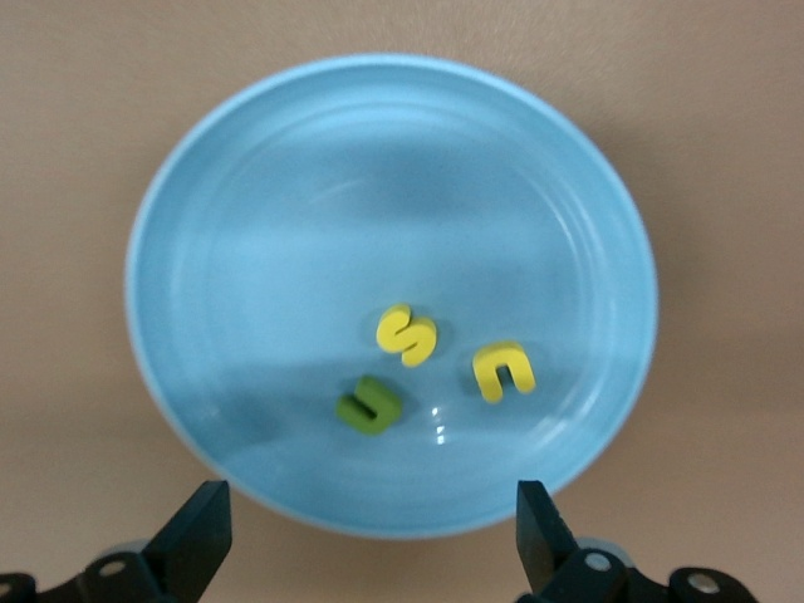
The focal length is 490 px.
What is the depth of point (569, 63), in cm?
16.8
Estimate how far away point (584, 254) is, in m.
0.182
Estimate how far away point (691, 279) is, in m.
0.197
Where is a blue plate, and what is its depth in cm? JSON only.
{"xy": [251, 189], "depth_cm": 18.2}
